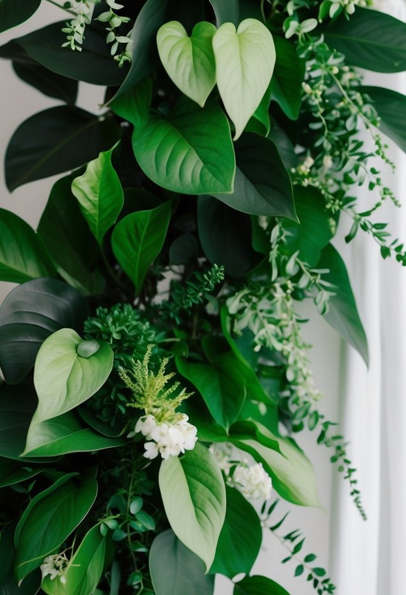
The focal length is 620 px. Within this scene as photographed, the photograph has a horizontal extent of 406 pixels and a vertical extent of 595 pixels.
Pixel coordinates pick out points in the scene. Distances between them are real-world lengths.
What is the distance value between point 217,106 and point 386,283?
0.43 m

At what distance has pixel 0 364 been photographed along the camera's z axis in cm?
75

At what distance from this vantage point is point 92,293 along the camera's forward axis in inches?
36.4

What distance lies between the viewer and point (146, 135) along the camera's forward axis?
753 millimetres

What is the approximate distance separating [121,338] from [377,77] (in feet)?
1.99

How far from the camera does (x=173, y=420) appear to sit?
2.29 ft

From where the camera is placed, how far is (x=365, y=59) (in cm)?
90

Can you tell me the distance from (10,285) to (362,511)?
2.66ft

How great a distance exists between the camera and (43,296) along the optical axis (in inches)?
30.9

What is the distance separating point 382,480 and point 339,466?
0.26 ft

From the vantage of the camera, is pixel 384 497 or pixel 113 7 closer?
pixel 113 7

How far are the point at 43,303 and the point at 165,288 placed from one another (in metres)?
0.44

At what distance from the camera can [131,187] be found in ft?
2.85

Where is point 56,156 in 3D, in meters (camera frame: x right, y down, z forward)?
(-0.24, -0.23, 0.99)

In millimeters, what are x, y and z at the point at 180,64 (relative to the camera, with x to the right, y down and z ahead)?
(-26, -268, 698)

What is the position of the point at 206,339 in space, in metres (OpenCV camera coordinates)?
(0.00, 0.06, 0.91)

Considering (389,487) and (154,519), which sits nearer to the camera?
(154,519)

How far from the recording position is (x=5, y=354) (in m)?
0.75

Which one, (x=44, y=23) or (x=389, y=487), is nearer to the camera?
(x=389, y=487)

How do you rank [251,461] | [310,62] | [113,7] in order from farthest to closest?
[251,461] > [310,62] > [113,7]

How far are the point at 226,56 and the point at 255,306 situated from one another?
367 millimetres

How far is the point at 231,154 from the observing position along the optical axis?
0.68 metres

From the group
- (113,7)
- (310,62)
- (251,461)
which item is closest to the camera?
(113,7)
